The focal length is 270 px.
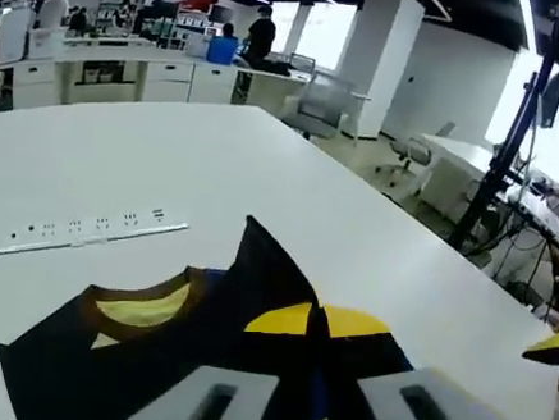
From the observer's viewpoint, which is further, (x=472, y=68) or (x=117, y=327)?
(x=472, y=68)

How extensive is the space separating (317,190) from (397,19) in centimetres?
427.5

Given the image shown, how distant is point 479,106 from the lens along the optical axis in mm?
3387

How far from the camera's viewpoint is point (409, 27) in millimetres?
3342

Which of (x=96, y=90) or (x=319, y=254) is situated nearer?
(x=319, y=254)

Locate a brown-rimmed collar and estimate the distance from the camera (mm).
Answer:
(142, 295), 247 mm

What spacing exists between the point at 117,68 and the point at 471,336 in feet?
16.427

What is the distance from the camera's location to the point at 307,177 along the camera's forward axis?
0.578 metres

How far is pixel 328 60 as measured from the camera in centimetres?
494.3

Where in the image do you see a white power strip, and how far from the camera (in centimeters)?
(91,231), 29.0 centimeters

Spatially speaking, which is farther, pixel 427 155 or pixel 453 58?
pixel 453 58

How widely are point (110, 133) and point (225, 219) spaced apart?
0.376 m

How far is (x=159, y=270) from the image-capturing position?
0.283 metres

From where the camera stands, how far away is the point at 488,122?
10.907ft

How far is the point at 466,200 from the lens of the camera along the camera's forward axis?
2.343m

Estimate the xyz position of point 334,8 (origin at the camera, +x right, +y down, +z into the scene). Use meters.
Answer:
(1.056, -4.350, 4.572)

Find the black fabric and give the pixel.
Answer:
(110, 371)

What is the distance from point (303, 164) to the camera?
63.1cm

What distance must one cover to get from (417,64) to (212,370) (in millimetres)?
5513

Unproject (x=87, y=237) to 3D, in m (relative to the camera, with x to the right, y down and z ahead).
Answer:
(-0.247, 0.039, 0.280)
